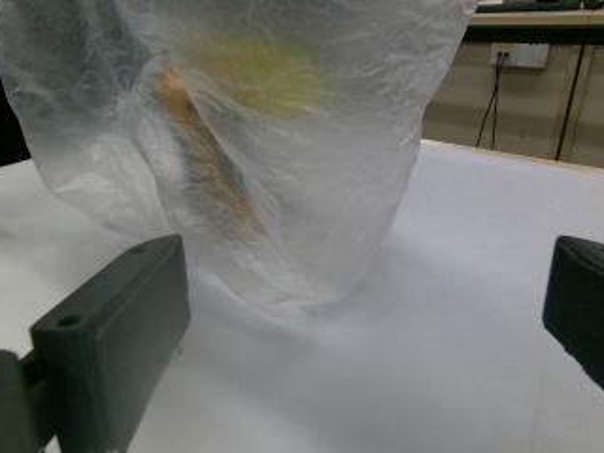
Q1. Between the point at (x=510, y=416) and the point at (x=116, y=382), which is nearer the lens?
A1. the point at (x=116, y=382)

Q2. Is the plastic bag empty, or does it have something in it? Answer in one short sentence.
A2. The plastic bag has something in it.

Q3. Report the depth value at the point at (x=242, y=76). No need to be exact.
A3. about 180 mm

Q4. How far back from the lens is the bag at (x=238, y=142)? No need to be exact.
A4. about 198 mm

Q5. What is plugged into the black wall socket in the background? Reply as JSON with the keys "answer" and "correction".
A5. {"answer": "a dark cable", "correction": "the wall socket is white, not black"}

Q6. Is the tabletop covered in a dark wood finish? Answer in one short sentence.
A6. No, the tabletop is white.

